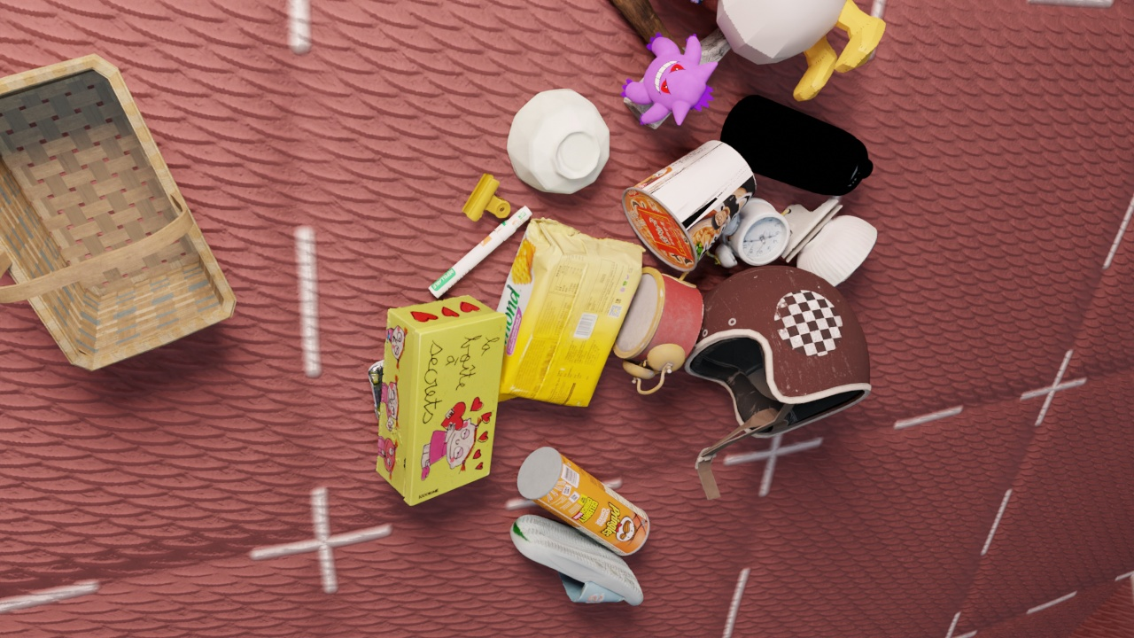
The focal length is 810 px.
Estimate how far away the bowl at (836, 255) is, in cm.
110.5
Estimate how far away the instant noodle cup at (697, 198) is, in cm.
97.1
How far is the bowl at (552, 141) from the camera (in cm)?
89.4
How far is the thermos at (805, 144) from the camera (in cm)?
101.8
